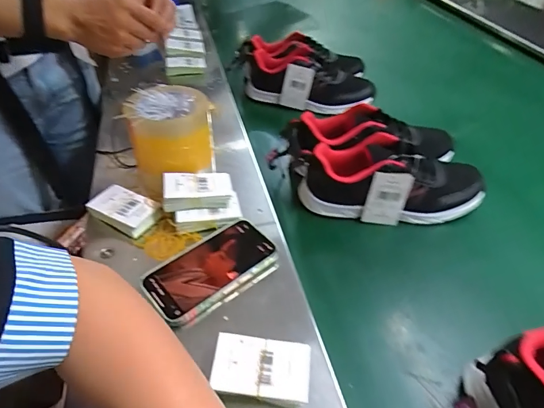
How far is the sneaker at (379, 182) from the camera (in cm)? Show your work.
Opposite edges: (305, 172), (483, 199)
Real span across the view ~ 25.2 cm
Apparent span = sqrt((483 - 305)**2 + (199 - 172)**2) = 180 px
Focal length ~ 380 px
Distance from the camera = focal length * real span / apparent span = 380 * 25.2 / 180 = 53.2 cm
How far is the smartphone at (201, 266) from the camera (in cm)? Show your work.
Opposite edges: (156, 309), (267, 237)
Real span across the view ~ 15.3 cm
Apparent span = sqrt((267 - 156)**2 + (309 - 237)**2) = 132 px
Distance from the camera = focal length * real span / apparent span = 380 * 15.3 / 132 = 44.0 cm
